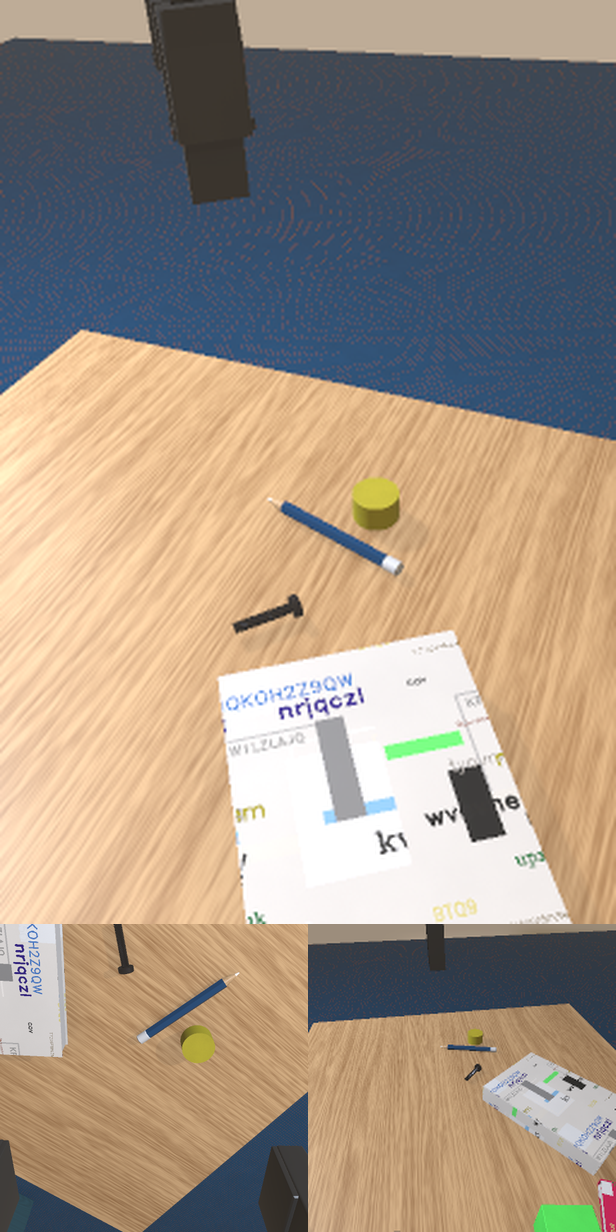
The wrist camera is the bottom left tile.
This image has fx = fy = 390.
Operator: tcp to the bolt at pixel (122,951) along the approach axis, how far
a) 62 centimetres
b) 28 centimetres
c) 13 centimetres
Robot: b)
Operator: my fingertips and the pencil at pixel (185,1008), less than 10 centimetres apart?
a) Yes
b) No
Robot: b)
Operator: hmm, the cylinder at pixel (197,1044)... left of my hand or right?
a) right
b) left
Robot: a)
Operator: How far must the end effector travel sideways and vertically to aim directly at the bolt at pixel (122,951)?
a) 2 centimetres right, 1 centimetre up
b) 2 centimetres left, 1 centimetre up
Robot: b)
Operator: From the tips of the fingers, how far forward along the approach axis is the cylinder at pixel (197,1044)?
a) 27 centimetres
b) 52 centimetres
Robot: a)
